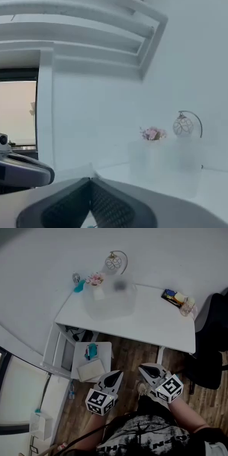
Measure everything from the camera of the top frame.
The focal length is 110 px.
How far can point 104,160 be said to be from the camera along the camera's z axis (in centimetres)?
92.0

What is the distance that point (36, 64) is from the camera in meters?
0.939

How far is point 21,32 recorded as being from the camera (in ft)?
2.370

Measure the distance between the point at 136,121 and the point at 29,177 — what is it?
3.546ft

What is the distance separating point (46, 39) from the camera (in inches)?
35.18

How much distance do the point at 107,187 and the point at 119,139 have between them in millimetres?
955

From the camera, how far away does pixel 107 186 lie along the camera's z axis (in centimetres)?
8.3

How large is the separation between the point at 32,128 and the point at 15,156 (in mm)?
1166

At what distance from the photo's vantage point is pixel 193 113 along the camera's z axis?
0.743m

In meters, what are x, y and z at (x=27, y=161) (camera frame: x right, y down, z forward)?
(-0.140, 0.078, 0.146)

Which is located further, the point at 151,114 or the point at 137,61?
the point at 137,61

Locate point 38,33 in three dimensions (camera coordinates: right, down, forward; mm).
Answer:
(-661, -775, 816)

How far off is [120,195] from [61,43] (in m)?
1.227

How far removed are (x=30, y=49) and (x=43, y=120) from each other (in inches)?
24.84

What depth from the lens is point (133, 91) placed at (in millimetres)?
1195

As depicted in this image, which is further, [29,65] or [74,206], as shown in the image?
[29,65]

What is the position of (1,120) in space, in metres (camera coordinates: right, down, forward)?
(-1.222, 0.054, 0.889)

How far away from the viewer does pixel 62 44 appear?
93.3cm

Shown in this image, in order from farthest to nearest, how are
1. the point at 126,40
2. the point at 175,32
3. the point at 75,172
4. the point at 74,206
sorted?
the point at 126,40 > the point at 175,32 > the point at 75,172 > the point at 74,206

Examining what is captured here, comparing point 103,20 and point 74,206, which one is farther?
point 103,20

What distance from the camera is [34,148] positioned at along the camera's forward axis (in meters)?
0.966

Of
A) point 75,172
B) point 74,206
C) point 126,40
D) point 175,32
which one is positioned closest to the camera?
point 74,206

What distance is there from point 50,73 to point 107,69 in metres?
0.540
